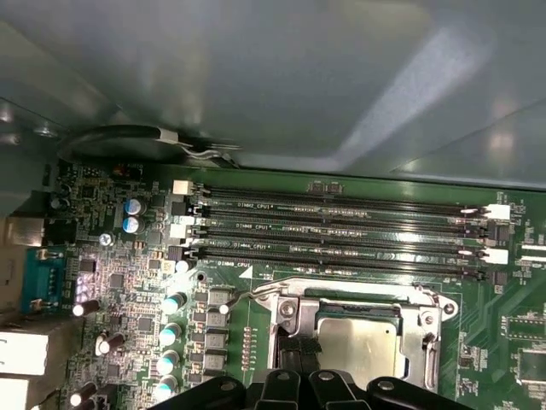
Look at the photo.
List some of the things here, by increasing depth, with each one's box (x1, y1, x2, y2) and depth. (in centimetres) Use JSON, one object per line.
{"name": "cylindrical capacitor", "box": [69, 382, 97, 407], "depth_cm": 16.1}
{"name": "cylindrical capacitor", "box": [156, 350, 179, 376], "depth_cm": 16.1}
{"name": "cylindrical capacitor", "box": [159, 323, 182, 346], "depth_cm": 16.2}
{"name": "cylindrical capacitor", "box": [154, 375, 177, 401], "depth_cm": 16.2}
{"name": "cylindrical capacitor", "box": [161, 292, 187, 314], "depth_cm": 16.2}
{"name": "cylindrical capacitor", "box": [73, 299, 100, 317], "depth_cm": 16.3}
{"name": "cylindrical capacitor", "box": [175, 260, 196, 273], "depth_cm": 16.3}
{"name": "cylindrical capacitor", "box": [98, 333, 125, 354], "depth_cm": 16.3}
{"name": "cylindrical capacitor", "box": [122, 216, 145, 234], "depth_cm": 16.4}
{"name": "cylindrical capacitor", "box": [124, 198, 148, 216], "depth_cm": 16.5}
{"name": "green motherboard", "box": [57, 164, 546, 410], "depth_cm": 16.7}
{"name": "cylindrical capacitor", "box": [49, 197, 70, 211], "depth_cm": 16.8}
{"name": "black memory slot", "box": [204, 232, 479, 259], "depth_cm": 17.0}
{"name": "black memory slot", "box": [200, 249, 485, 279], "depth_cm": 17.1}
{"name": "black memory slot", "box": [210, 187, 483, 218], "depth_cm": 17.1}
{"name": "cylindrical capacitor", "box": [58, 184, 72, 197], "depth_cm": 17.2}

